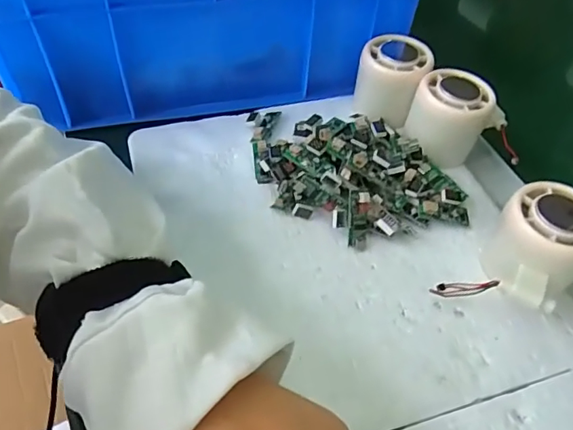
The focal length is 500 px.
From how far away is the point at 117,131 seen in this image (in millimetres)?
404

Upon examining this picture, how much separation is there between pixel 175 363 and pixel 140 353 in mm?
14

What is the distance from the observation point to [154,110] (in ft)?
1.37

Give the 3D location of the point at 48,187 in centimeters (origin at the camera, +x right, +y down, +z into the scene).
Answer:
(-11.0, -1.3, 22.9)

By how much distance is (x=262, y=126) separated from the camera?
400mm

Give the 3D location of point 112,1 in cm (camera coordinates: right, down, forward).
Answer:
(-11.6, -14.3, 33.3)

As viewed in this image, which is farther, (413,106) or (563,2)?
(563,2)

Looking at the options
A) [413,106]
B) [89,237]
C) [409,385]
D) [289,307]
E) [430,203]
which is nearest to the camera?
[89,237]

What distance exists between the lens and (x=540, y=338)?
0.997 ft

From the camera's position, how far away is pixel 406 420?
27.0cm

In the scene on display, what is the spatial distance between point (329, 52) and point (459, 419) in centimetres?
29.0

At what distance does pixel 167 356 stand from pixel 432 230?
221 mm

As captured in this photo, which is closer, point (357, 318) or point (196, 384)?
point (196, 384)

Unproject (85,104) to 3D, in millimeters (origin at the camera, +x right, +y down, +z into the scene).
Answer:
(-159, -87, 393)

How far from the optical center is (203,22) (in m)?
0.36

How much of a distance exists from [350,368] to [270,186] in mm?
144

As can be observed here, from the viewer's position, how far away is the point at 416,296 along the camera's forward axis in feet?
1.04

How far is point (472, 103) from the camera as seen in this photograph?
35.8 centimetres

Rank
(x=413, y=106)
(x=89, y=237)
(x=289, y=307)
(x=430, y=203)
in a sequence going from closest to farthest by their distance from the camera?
(x=89, y=237)
(x=289, y=307)
(x=430, y=203)
(x=413, y=106)

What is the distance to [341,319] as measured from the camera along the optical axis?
11.88 inches

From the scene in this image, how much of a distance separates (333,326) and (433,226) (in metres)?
0.11

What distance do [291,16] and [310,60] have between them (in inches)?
1.94
